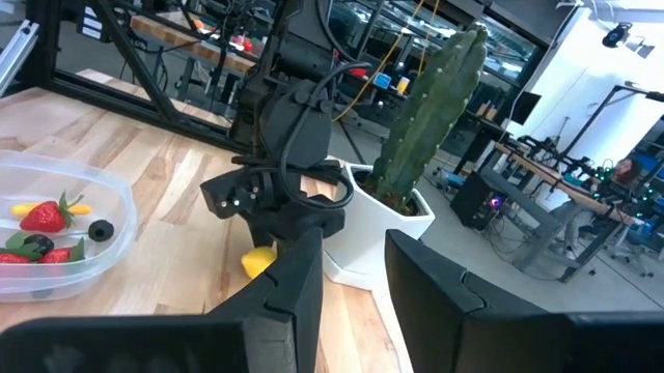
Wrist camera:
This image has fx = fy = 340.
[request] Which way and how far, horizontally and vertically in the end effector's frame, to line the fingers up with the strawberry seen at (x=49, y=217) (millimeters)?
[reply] Left 282 mm, then down 87 mm.
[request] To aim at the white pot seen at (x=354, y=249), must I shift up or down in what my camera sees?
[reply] Down.
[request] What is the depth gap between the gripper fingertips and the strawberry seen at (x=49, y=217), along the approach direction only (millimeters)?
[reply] About 195 mm.
